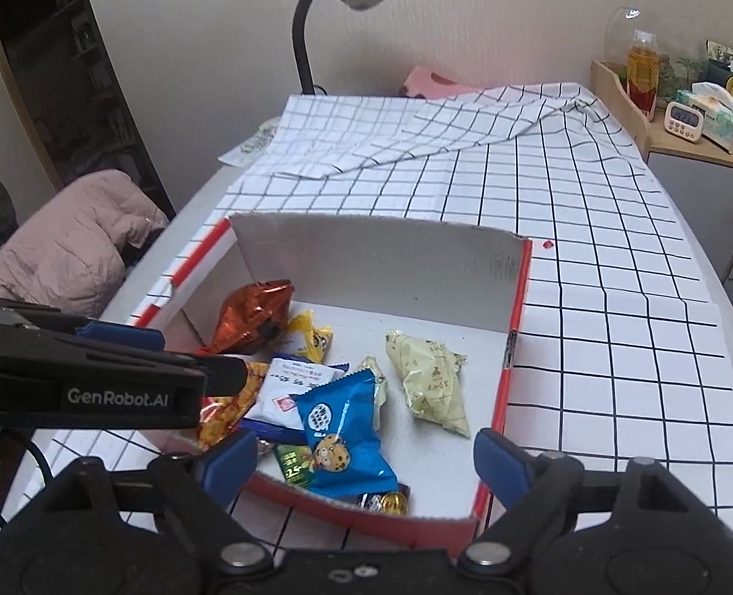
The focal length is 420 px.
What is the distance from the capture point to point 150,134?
1.090 metres

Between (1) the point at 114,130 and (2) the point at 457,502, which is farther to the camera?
(1) the point at 114,130

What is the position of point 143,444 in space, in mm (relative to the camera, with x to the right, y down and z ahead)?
(-213, 135, 336)

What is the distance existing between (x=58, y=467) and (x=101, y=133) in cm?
344.6

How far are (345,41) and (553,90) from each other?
19.17 inches

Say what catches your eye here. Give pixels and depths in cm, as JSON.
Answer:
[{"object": "blue cookie packet", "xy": [343, 432], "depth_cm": 25.8}, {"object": "orange foil bag", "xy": [253, 315], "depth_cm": 32.8}, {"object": "pale yellow pouch", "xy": [432, 382], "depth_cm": 28.6}]

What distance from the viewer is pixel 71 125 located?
8.321 ft

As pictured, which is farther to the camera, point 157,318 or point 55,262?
point 55,262

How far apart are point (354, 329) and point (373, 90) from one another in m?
0.760

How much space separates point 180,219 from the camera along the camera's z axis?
2.116 feet

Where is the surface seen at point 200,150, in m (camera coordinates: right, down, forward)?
(-0.483, -0.442, 1.108)

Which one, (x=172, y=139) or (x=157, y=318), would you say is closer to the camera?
(x=157, y=318)

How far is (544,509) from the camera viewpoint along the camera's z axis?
6.5 cm

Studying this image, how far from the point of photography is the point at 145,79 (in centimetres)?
95.5

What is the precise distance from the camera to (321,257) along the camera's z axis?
0.381 m

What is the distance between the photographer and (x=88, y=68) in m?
2.314

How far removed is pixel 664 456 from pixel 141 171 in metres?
3.321

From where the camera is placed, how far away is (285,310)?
34.2cm
